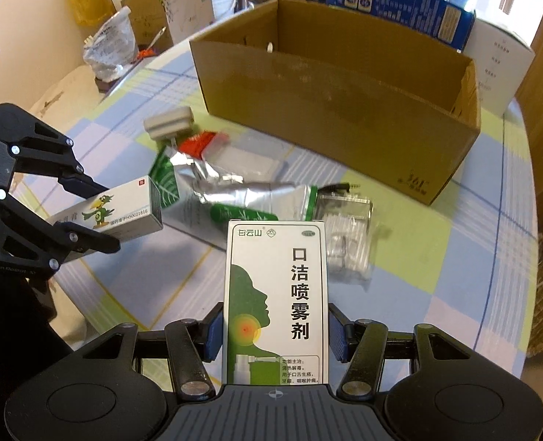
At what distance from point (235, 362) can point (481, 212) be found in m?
0.355

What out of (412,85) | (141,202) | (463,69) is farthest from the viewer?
(412,85)

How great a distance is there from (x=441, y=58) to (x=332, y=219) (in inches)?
12.45

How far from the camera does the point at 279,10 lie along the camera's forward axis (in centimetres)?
37.5

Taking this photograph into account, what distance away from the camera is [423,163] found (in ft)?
0.827

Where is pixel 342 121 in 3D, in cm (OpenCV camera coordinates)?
(7.4, -10.6, 27.2)

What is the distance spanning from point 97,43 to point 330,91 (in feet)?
3.879

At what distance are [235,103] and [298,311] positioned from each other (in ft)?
0.979

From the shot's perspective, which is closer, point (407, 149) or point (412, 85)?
point (407, 149)

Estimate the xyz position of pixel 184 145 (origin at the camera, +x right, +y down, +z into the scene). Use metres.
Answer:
(-0.109, -0.095, 0.326)

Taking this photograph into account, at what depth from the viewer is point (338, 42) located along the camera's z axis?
0.381 metres

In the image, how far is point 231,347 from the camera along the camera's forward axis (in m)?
0.117

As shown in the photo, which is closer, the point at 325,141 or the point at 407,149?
the point at 407,149

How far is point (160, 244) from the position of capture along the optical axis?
28.1cm

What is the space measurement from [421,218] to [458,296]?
0.102m

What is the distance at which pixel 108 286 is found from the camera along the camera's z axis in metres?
0.258

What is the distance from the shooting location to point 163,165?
286 mm

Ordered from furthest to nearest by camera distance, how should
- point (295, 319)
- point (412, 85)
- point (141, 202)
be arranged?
point (412, 85)
point (141, 202)
point (295, 319)

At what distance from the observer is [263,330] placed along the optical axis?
12.1 cm

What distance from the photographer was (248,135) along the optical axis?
1.180 ft

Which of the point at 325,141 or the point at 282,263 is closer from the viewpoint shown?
the point at 282,263

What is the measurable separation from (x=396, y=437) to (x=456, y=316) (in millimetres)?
263

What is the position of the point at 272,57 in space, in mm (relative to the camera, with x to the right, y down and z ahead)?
(1, -167, 247)
